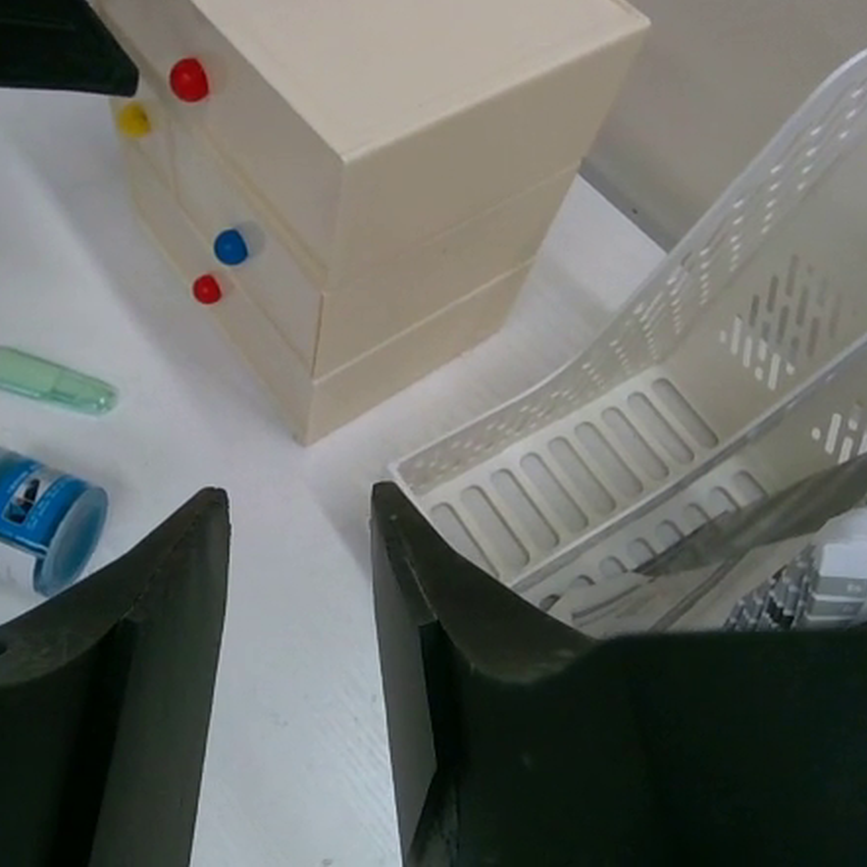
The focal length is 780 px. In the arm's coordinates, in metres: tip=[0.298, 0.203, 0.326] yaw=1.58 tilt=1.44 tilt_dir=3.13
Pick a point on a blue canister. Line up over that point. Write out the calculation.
Blue canister: pixel (20, 518)
Where the gripper would land: (257, 746)
Gap right in the picture ≈ -0.124 m
Gap up in the picture ≈ 0.096 m
Picture right, in the arm's axes = (cos(yaw), sin(yaw)) = (cos(1.58), sin(1.58)) = (-0.009, 1.000)
Picture up, in the arm's axes = (-sin(yaw), cos(yaw)) = (-1.000, -0.009)
Move = gap right × picture right + gap up × picture up = -0.124 × (-0.009, 1.000) + 0.096 × (-1.000, -0.009) = (-0.095, -0.125) m
New position = tip + move = (0.298, 0.203) + (-0.095, -0.125) = (0.203, 0.078) m
Length of the move = √((-0.095)² + (-0.125)²) = 0.157 m
Lined up already (within 0.02 m)? 0.157 ≥ 0.02, so no
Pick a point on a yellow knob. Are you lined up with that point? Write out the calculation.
Yellow knob: pixel (134, 122)
Where the gripper would land: (257, 746)
Gap right in the picture ≈ -0.087 m
Gap up in the picture ≈ 0.313 m
Picture right, in the arm's axes = (cos(yaw), sin(yaw)) = (cos(1.58), sin(1.58)) = (-0.009, 1.000)
Picture up, in the arm's axes = (-sin(yaw), cos(yaw)) = (-1.000, -0.009)
Move = gap right × picture right + gap up × picture up = -0.087 × (-0.009, 1.000) + 0.313 × (-1.000, -0.009) = (-0.312, -0.090) m
New position = tip + move = (0.298, 0.203) + (-0.312, -0.090) = (-0.014, 0.113) m
Length of the move = √((-0.312)² + (-0.090)²) = 0.325 m
Lined up (within 0.02 m)? 0.325 ≥ 0.02, so no
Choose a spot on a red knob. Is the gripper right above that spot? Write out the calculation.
Red knob: pixel (191, 83)
Where the gripper would land: (257, 746)
Gap right in the picture ≈ -0.046 m
Gap up in the picture ≈ 0.247 m
Picture right, in the arm's axes = (cos(yaw), sin(yaw)) = (cos(1.58), sin(1.58)) = (-0.009, 1.000)
Picture up, in the arm's axes = (-sin(yaw), cos(yaw)) = (-1.000, -0.009)
Move = gap right × picture right + gap up × picture up = -0.046 × (-0.009, 1.000) + 0.247 × (-1.000, -0.009) = (-0.247, -0.048) m
New position = tip + move = (0.298, 0.203) + (-0.247, -0.048) = (0.051, 0.155) m
Length of the move = √((-0.247)² + (-0.048)²) = 0.252 m
Lined up (within 0.02 m)? 0.252 ≥ 0.02, so no
